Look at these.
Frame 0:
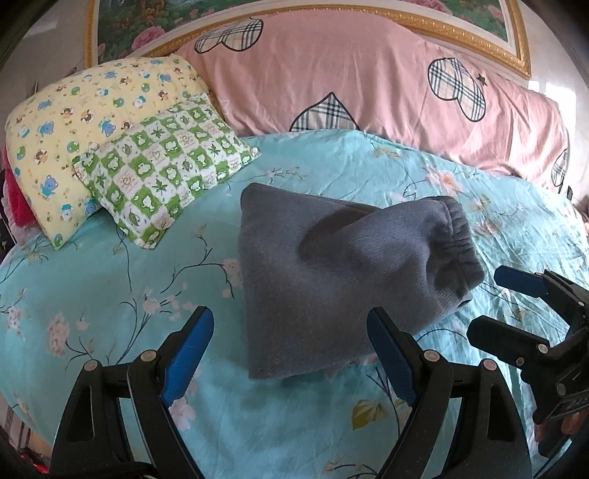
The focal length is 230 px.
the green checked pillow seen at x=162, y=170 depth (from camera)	0.333m.
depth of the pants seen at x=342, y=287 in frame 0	0.169m.
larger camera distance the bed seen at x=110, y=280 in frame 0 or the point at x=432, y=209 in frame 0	The bed seen at x=110, y=280 in frame 0.
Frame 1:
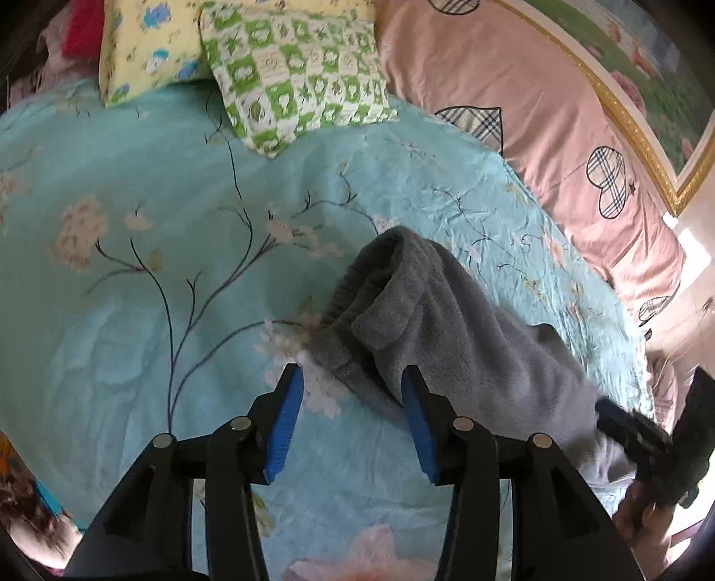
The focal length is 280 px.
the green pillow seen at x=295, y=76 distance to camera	0.253m.
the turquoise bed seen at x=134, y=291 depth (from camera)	0.140m.
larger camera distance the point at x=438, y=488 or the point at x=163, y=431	The point at x=438, y=488.
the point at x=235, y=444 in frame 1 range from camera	0.065m.
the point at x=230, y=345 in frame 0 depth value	0.187m.
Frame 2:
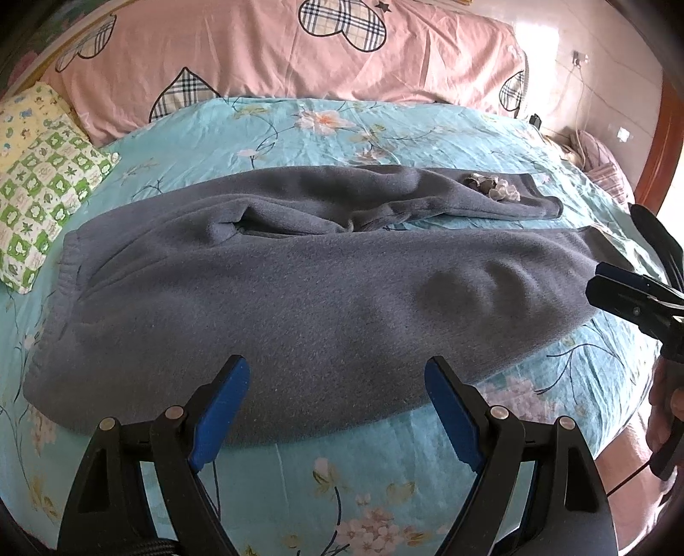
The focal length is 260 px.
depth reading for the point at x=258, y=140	0.379m.
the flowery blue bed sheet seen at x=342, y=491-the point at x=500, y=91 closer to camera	The flowery blue bed sheet seen at x=342, y=491.
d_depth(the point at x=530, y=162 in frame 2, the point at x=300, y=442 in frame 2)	0.228m.
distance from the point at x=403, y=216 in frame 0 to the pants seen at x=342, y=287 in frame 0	0.088m.
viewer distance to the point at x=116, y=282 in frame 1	0.134m.
